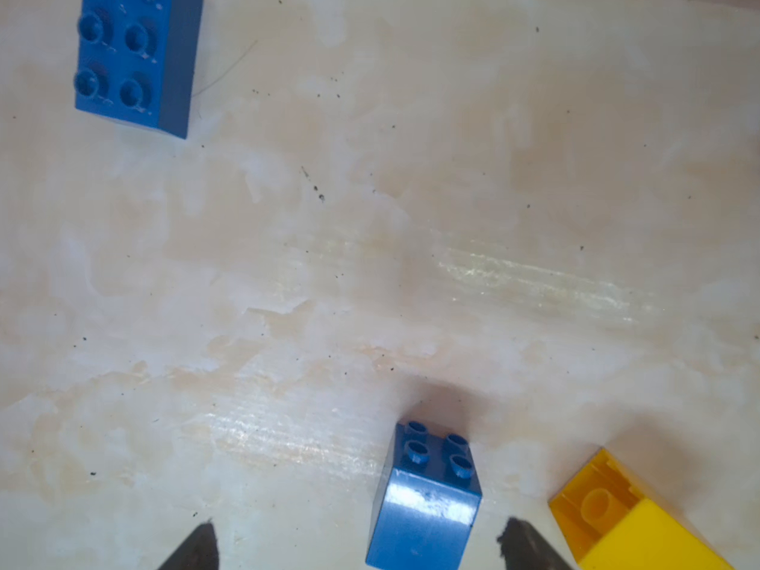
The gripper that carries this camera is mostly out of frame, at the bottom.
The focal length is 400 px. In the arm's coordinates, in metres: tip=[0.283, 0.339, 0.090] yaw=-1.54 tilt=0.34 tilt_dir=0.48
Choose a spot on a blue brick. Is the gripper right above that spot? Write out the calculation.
Blue brick: at (429, 497)
Where the gripper would land: (382, 412)
Error right in the image ~ 0.019 m
Error up in the image ~ -0.017 m
Image right, in the arm's axes = (cos(yaw), sin(yaw)) = (cos(-1.54), sin(-1.54)) = (0.031, -1.000)
Image up, in the arm's axes = (-sin(yaw), cos(yaw)) = (1.000, 0.031)
Move = error right * image right + error up * image up = 0.019 * (0.031, -1.000) + (-0.017) * (1.000, 0.031) = (-0.016, -0.020) m
Target = tip + move = (0.283, 0.339) + (-0.016, -0.020) = (0.267, 0.319) m
Distance to move = sqrt((-0.016)**2 + (-0.020)**2) = 0.026 m
Lined up (within 0.02 m)? 0.026 >= 0.02, so no
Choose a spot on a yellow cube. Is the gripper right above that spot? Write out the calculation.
Yellow cube: at (641, 552)
Where the gripper would land: (382, 412)
Error right in the image ~ 0.088 m
Error up in the image ~ -0.029 m
Image right, in the arm's axes = (cos(yaw), sin(yaw)) = (cos(-1.54), sin(-1.54)) = (0.031, -1.000)
Image up, in the arm's axes = (-sin(yaw), cos(yaw)) = (1.000, 0.031)
Move = error right * image right + error up * image up = 0.088 * (0.031, -1.000) + (-0.029) * (1.000, 0.031) = (-0.026, -0.089) m
Target = tip + move = (0.283, 0.339) + (-0.026, -0.089) = (0.257, 0.250) m
Distance to move = sqrt((-0.026)**2 + (-0.089)**2) = 0.093 m
Lined up (within 0.02 m)? 0.093 >= 0.02, so no
